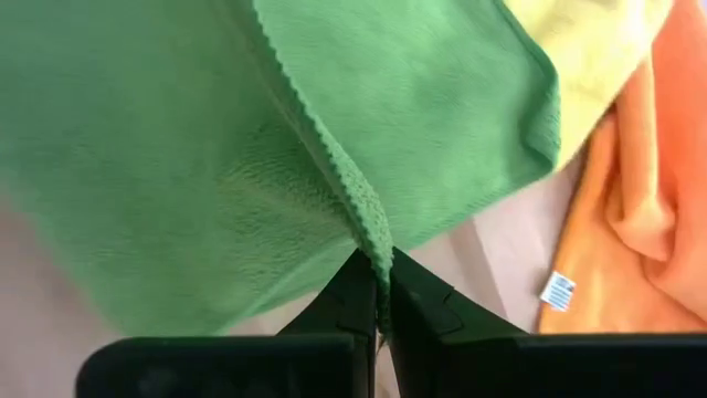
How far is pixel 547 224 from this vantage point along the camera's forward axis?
0.235 metres

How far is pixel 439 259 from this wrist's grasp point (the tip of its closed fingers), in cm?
10.5

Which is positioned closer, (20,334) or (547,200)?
(20,334)

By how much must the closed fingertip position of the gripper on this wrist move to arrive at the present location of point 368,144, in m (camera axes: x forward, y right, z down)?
(0.054, -0.003, -0.043)

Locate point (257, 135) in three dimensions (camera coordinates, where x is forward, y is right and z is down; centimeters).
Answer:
(15.4, -4.0, -2.7)

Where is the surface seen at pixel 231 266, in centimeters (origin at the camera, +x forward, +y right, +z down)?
(15.7, -5.3, 3.0)

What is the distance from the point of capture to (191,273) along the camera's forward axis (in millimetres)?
154

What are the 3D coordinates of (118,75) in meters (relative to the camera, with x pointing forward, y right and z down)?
(0.141, -0.093, -0.049)

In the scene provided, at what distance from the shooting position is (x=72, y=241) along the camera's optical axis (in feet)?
0.461

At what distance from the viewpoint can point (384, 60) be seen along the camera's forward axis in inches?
6.51

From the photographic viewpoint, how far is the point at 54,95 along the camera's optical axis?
0.443ft

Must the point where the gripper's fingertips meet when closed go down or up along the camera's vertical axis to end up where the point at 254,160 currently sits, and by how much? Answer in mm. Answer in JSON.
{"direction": "up", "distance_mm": 35}

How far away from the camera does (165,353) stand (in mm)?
34

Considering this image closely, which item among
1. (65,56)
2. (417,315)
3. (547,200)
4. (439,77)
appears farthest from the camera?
(547,200)

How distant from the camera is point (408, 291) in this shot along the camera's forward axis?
7.5cm

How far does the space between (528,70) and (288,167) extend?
0.130 metres

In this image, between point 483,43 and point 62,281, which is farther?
point 483,43

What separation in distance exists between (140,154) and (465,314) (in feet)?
0.458

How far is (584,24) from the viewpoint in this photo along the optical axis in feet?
0.660

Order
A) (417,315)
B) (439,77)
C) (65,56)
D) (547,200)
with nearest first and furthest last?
(417,315), (65,56), (439,77), (547,200)

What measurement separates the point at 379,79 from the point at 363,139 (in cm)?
2.9

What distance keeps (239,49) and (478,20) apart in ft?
0.386

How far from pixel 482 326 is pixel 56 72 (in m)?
0.168

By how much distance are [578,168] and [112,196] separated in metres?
0.269

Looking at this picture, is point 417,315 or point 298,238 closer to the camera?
point 417,315

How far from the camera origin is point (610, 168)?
23.4 cm

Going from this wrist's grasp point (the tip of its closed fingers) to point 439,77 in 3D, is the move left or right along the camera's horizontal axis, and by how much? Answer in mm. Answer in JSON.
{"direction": "right", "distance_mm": 31}
